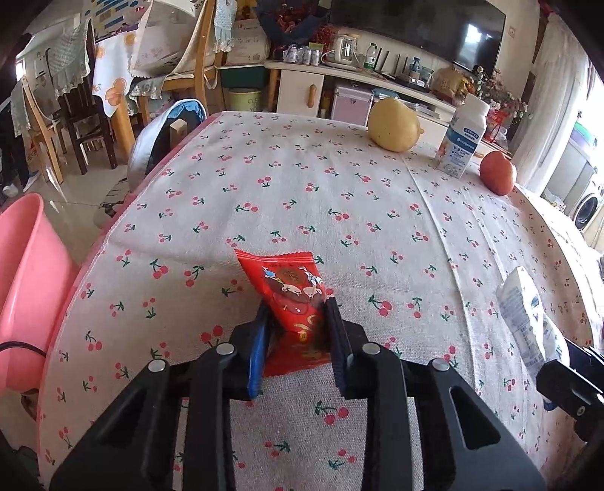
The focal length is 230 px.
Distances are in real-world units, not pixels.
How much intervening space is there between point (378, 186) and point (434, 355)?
178mm

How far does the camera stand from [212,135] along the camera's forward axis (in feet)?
0.92

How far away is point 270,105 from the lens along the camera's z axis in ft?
3.97

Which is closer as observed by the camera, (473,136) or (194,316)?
(194,316)

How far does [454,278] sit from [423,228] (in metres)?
0.06

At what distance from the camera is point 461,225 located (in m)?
0.21

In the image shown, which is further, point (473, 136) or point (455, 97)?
point (455, 97)

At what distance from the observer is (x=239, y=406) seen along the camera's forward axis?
97mm

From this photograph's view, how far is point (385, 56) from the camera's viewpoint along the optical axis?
1066mm

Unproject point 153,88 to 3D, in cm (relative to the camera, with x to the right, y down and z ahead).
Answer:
(-78.3, -85.2, 84.7)

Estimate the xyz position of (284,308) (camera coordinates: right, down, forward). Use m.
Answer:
(-0.007, 0.028, 0.104)

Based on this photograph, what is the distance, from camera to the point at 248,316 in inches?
5.15

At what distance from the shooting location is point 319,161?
0.25 metres

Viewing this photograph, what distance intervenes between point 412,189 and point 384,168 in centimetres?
4.5

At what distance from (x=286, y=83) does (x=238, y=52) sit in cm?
40.9

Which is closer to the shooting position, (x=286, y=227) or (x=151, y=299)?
(x=151, y=299)

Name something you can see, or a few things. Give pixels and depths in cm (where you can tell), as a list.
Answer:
- pink bucket [23,287]
- cherry-print tablecloth [340,196]: 21.3 cm
- red snack packet [283,280]: 11.7 cm
- yellow pear [393,125]: 26.6 cm
- white milk bottle [463,140]: 24.6 cm
- red apple [498,174]

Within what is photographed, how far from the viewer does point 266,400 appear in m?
0.10
